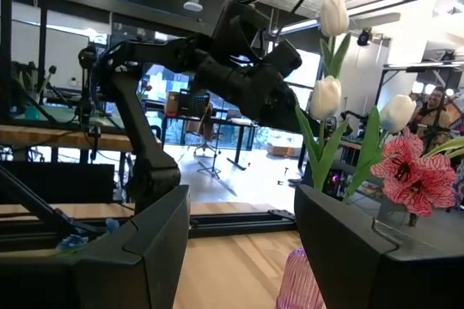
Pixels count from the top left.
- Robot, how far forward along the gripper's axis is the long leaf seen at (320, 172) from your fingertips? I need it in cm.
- 20.9 cm
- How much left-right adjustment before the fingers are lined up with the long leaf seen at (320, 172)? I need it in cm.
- right 10.7 cm
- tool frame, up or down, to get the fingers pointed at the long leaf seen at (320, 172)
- down
